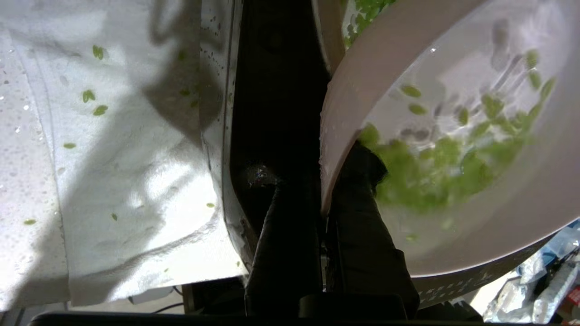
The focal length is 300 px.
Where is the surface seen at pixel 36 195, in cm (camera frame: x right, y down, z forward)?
(-22.1, 2.7, 25.5)

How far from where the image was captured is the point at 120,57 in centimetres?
22.8

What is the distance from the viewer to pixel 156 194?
0.957 ft

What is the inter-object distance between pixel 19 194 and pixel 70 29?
148 millimetres

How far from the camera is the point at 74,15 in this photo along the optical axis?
0.207 m

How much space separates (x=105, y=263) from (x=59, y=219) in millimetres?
64

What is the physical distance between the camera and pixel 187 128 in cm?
27.2

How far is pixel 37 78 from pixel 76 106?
30mm

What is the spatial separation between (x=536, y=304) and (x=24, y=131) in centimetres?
94.9

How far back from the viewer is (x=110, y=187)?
0.272 meters

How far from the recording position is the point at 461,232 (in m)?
0.172

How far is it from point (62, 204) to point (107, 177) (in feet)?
0.153

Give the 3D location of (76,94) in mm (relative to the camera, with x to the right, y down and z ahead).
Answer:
(-167, -56, 230)

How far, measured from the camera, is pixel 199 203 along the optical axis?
0.313 m

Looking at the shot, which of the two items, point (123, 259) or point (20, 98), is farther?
point (123, 259)

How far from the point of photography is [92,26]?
0.699 feet

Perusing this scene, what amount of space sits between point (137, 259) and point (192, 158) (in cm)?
12.7

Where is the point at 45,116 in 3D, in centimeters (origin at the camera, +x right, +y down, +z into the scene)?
(-19.2, -3.9, 23.0)

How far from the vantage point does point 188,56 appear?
0.245 metres
